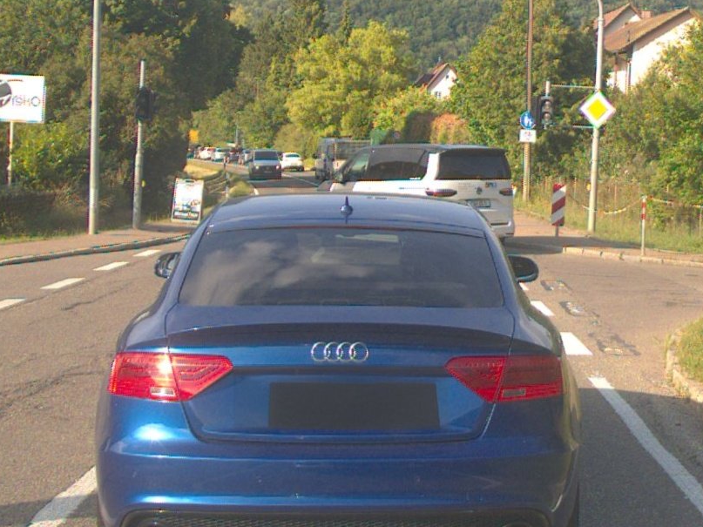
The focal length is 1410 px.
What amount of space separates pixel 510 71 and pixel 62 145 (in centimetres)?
1945

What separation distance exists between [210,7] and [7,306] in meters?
56.1

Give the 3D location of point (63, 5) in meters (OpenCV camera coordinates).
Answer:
(-13.60, -11.62, 67.25)

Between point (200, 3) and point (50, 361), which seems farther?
point (200, 3)

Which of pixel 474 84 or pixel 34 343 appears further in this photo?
pixel 474 84

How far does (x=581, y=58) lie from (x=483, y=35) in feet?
15.0

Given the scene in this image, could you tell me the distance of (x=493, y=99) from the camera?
177 ft

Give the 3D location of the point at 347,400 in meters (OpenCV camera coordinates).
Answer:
(-0.01, 0.43, 4.68)

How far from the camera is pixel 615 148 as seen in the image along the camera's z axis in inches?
1754

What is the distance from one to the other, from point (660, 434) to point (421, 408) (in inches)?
155

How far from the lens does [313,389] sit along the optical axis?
4.69m

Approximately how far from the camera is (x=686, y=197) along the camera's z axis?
29313mm

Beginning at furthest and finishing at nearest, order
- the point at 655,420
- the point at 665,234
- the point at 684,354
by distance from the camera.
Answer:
the point at 665,234
the point at 684,354
the point at 655,420

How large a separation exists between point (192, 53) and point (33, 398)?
6304 centimetres

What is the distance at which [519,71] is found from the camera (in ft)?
173

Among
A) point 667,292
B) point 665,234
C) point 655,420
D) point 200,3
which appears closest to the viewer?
point 655,420

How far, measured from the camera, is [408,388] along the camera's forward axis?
4820mm

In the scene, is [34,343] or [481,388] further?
[34,343]

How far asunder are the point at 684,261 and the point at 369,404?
21018 millimetres

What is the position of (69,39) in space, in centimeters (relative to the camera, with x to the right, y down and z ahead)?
(-1082, -823, 5470)

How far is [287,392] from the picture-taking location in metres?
4.78

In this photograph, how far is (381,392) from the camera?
4.65 meters

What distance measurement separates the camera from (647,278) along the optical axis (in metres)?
21.1
